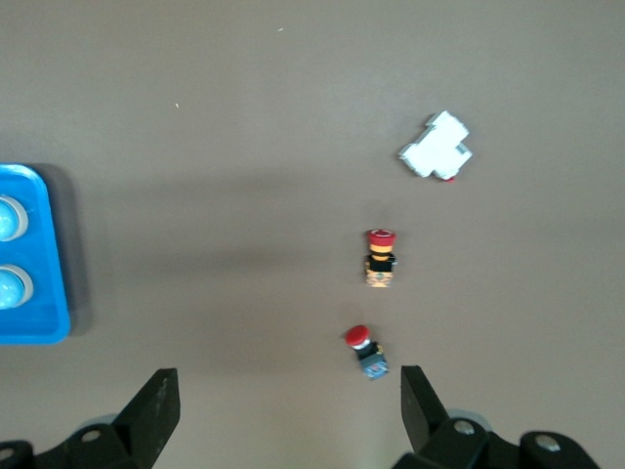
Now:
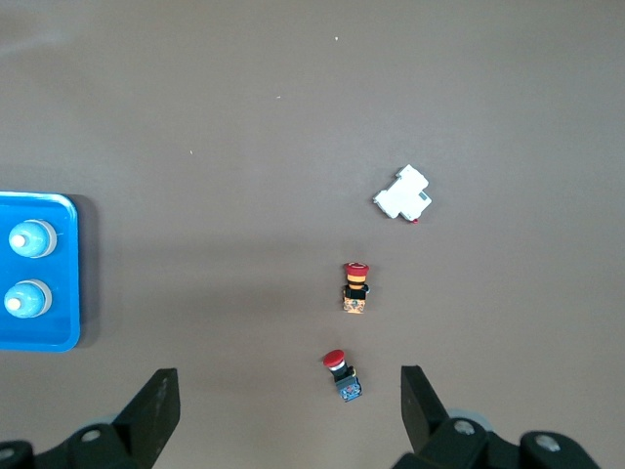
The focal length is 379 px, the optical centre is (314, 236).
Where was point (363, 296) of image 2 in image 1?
[389, 268]
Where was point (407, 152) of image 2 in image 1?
[441, 96]
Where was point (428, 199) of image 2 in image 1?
[467, 153]
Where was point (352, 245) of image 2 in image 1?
[374, 210]
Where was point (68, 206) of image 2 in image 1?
[35, 178]
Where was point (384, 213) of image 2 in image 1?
[412, 171]
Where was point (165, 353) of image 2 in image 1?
[168, 337]
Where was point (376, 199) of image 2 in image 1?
[403, 155]
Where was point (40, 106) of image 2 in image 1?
out of view
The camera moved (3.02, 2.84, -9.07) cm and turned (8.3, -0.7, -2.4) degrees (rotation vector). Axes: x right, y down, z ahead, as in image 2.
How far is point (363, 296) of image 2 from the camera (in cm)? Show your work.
In image 1: (389, 268)
Lens distortion: small
With the camera's turn undone = (389, 268) rotated by (-8.3, 0.7, 2.4) degrees = (393, 328)
Parallax in y = 328 - 296 = 32 px
Pixels from centre = 328 - 236 = 92 px
Depth = (focal length × move down - pixels from centre × move ahead) / parallax = (379 × 2.84 - 92 × (-9.07)) / 32 = (1076.36 - (-834.44)) / 32 = 1910.8 / 32 = 59.7 cm
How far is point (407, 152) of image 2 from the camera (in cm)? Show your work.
In image 1: (441, 96)
Lens distortion: small
With the camera's turn undone = (441, 96) rotated by (-8.3, 0.7, 2.4) degrees = (445, 160)
Parallax in x = 445 - 407 = 38 px
Pixels from centre = 445 - 314 = 131 px
Depth = (focal length × move right - pixels from centre × move ahead) / parallax = (379 × 3.02 - 131 × (-9.07)) / 38 = (1144.58 - (-1188.17)) / 38 = 2332.75 / 38 = 61.4 cm
